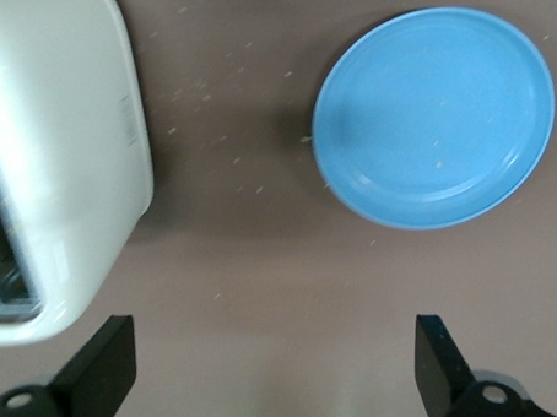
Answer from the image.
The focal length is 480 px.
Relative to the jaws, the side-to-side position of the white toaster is 13.7 cm to the left.
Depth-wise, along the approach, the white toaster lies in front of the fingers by 9.2 cm.
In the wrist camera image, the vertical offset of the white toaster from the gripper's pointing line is 3.7 cm up.
